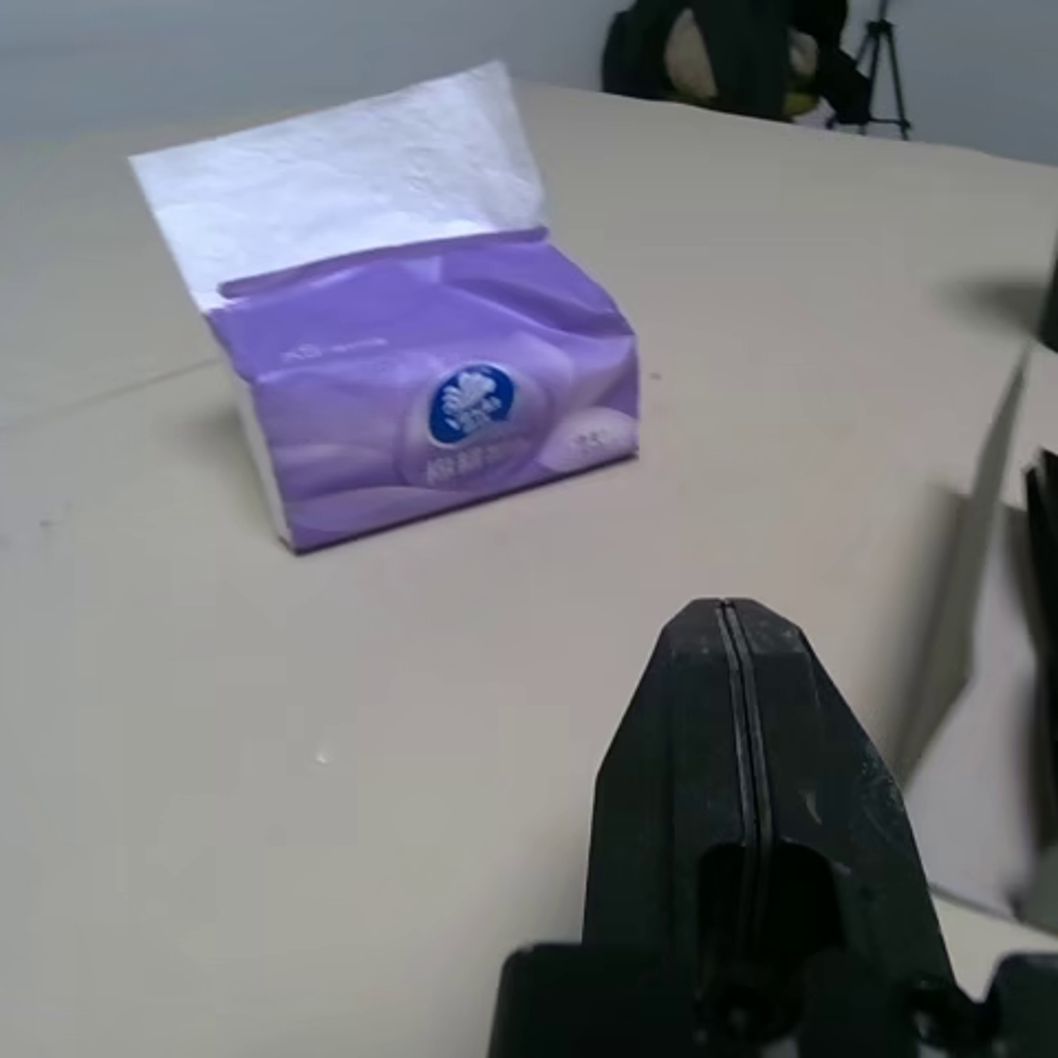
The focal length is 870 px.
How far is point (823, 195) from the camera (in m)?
0.609
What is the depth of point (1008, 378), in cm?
36.0
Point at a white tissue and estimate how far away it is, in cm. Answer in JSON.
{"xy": [422, 164], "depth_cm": 26.9}
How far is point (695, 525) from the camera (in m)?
0.271
